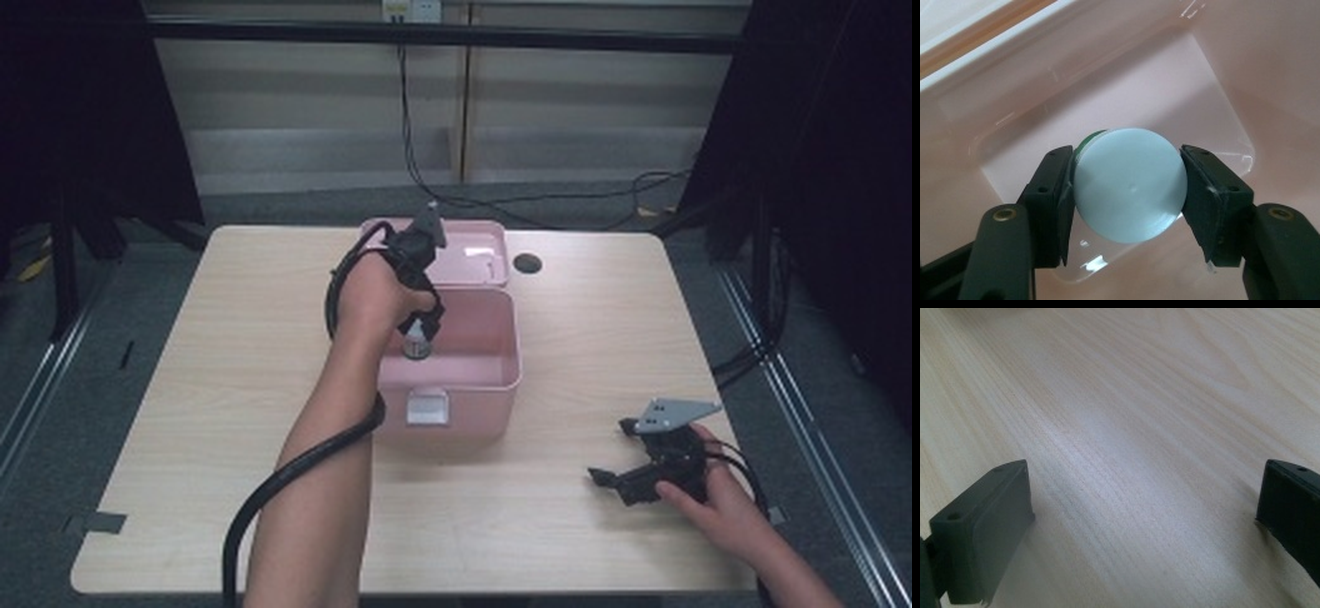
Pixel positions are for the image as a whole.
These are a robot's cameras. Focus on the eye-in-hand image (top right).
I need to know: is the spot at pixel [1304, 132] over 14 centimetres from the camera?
yes
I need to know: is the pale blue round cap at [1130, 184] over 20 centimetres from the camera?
no
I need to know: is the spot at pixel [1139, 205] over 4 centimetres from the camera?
yes
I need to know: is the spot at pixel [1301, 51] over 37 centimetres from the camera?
no
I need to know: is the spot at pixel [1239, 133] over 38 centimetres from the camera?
no
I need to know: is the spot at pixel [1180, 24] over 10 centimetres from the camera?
yes
